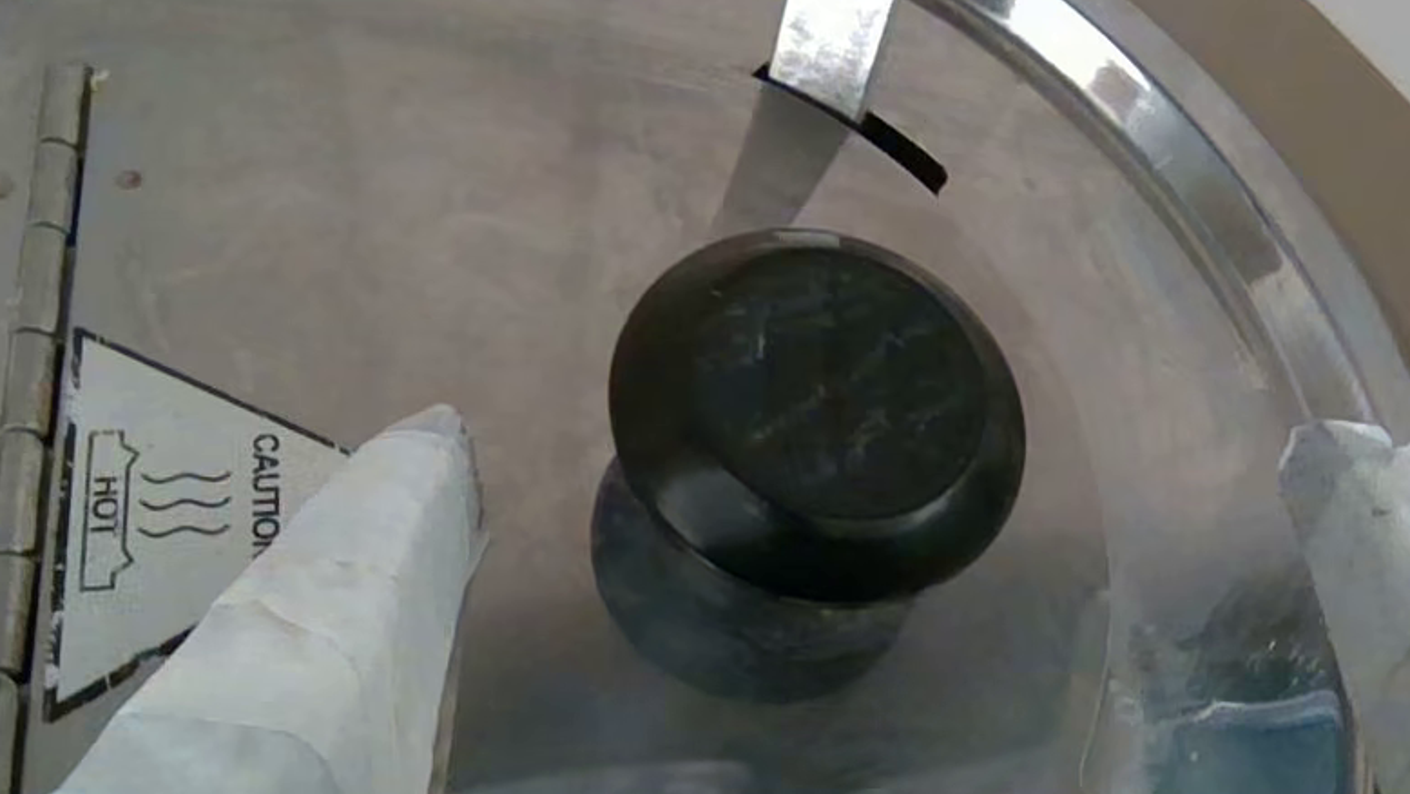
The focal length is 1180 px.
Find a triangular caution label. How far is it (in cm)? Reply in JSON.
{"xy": [164, 533], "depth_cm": 14.7}
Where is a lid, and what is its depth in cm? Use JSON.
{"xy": [348, 185], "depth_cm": 17.2}
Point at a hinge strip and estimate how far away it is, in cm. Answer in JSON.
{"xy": [11, 405], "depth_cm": 14.8}
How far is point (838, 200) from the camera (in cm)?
18.5
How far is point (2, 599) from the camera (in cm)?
14.0
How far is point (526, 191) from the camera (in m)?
0.18
